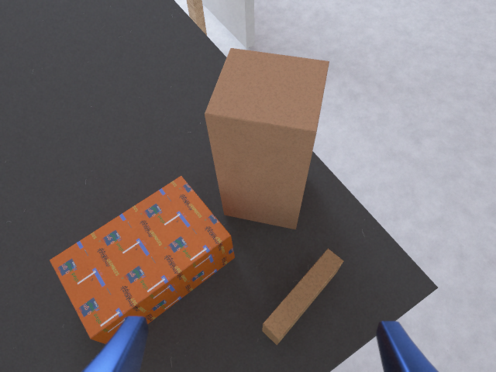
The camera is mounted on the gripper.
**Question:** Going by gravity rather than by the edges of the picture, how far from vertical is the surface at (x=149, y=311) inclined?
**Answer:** around 0°

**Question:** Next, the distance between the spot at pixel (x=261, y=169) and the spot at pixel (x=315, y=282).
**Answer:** around 14.0 centimeters

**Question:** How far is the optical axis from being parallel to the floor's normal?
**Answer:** around 31°

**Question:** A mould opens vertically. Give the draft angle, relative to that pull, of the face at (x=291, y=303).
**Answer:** around 90°

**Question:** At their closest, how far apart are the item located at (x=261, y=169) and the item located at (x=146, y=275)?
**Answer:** around 2.6 centimeters

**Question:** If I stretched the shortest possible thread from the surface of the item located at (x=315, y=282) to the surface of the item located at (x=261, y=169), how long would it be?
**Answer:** around 5.4 centimeters

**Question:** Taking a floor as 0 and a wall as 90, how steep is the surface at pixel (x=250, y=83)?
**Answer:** around 0°

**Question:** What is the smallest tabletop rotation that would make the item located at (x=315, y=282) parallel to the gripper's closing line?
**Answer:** around 48°

